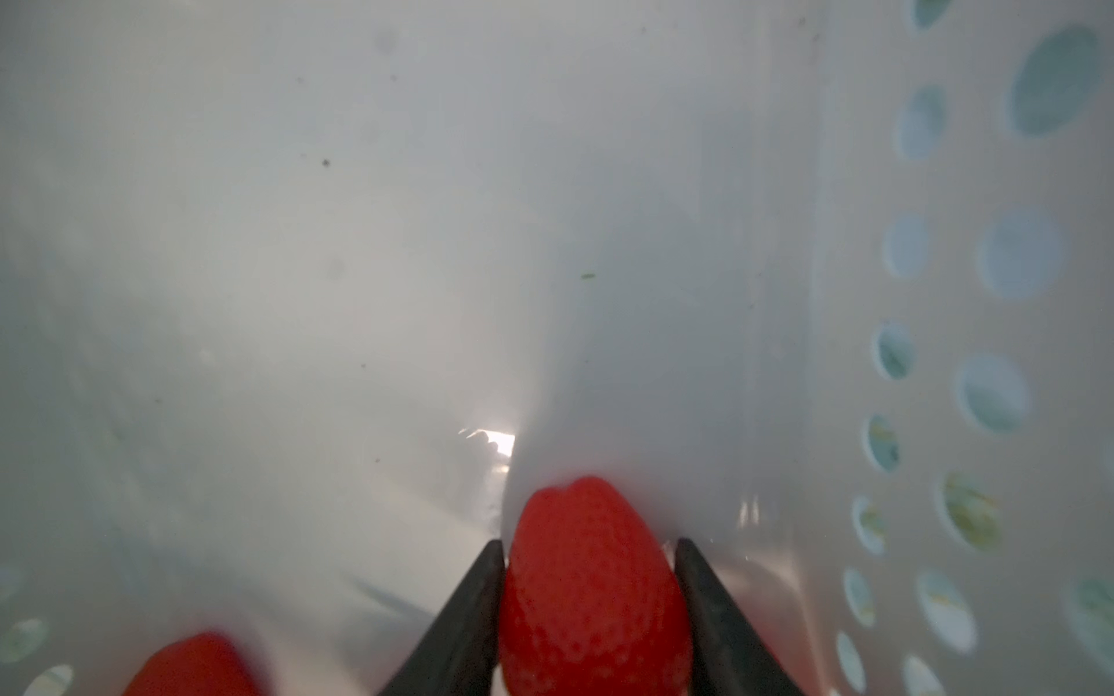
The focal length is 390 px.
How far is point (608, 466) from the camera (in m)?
0.097
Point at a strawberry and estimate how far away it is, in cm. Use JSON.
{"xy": [593, 617], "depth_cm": 7.0}
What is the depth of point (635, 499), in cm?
9.8
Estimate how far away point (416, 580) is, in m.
0.109
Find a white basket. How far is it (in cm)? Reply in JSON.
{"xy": [659, 238], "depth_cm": 8.1}
